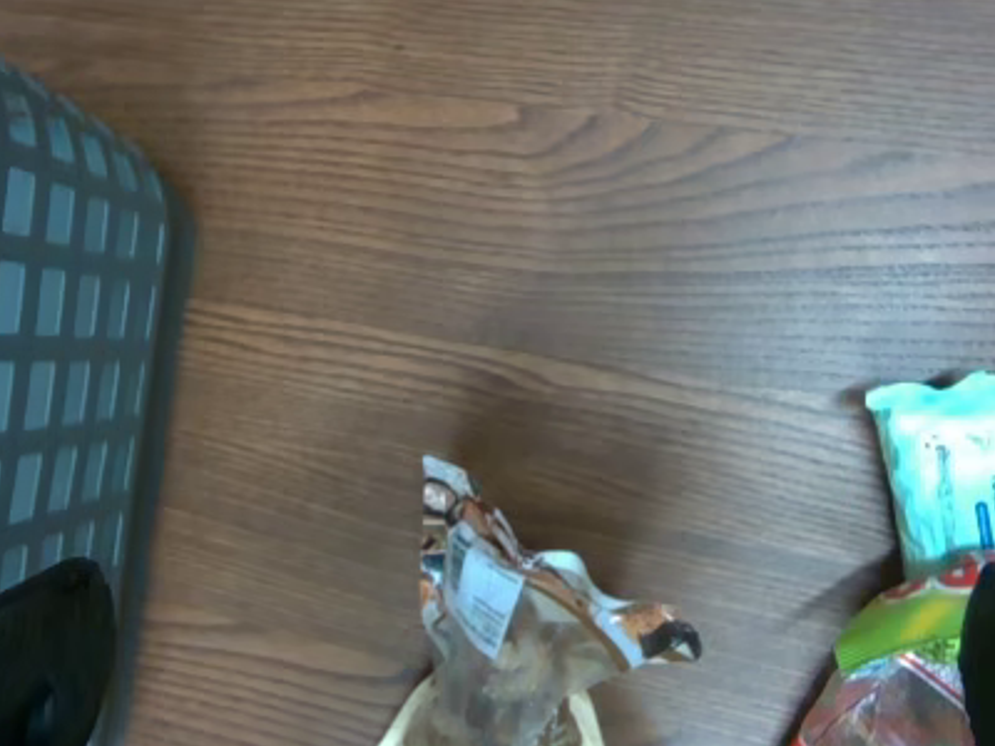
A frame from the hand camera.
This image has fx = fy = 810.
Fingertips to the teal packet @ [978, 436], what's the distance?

294 mm

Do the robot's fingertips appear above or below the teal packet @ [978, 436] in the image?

below

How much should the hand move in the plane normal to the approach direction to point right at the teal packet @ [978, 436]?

right by 183 mm, then down by 111 mm

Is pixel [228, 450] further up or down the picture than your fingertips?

up

